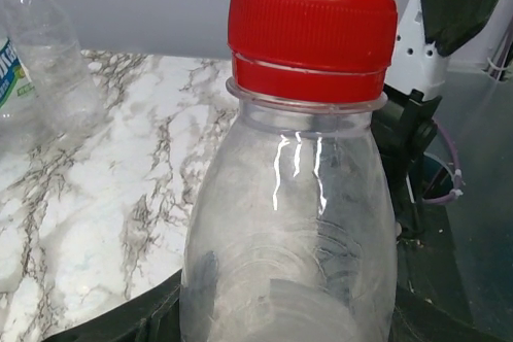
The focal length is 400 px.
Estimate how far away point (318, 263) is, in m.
0.084
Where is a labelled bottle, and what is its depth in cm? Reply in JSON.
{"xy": [4, 98], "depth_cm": 43.7}
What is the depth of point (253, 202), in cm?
8.2
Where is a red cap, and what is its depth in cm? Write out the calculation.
Position in the image: (308, 41)
Edges: (229, 32), (391, 52)
Size in pixels = sqrt((391 - 229)^2 + (52 - 32)^2) = 163 px
Physical size ≈ 2.9 cm
Depth = focal length * physical size / size in pixels = 400 * 2.9 / 163 = 7.1 cm
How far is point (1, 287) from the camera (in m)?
0.393
